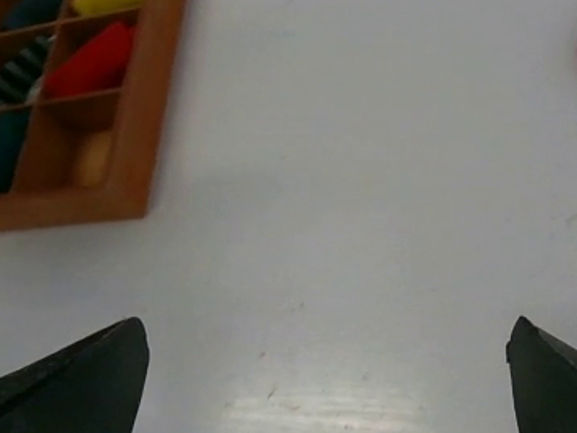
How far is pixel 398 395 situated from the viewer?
0.374m

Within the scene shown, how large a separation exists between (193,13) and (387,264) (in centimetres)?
31.4

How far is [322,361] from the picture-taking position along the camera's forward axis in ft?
1.318

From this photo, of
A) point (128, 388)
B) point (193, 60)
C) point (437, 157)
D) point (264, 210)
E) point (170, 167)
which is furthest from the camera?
point (193, 60)

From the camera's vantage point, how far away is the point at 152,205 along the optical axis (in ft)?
1.674

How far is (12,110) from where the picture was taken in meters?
0.548

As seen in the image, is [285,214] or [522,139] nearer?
[522,139]

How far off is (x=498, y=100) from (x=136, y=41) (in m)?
0.286

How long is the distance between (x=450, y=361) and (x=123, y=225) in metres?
0.278

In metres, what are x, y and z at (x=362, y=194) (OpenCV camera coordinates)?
(0.052, -0.015, 0.443)

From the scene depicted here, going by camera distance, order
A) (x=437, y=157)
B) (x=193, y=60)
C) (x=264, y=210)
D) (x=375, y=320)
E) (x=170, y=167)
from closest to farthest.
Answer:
(x=375, y=320)
(x=437, y=157)
(x=264, y=210)
(x=170, y=167)
(x=193, y=60)

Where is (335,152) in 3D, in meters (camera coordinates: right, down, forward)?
(0.035, -0.046, 0.468)

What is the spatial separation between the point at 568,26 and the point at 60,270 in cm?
42.4

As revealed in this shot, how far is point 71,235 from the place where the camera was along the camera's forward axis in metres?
0.528

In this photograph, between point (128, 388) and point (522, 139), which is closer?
point (128, 388)

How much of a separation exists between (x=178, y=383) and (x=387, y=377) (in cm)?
14.6

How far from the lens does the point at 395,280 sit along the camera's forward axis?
0.407 m

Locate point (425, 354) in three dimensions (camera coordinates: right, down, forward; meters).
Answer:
(0.084, 0.085, 0.378)

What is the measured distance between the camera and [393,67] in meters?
0.482

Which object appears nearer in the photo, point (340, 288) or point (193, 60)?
point (340, 288)

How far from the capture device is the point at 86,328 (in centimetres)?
48.2

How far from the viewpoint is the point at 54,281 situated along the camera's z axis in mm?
514

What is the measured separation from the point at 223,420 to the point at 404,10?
336 millimetres
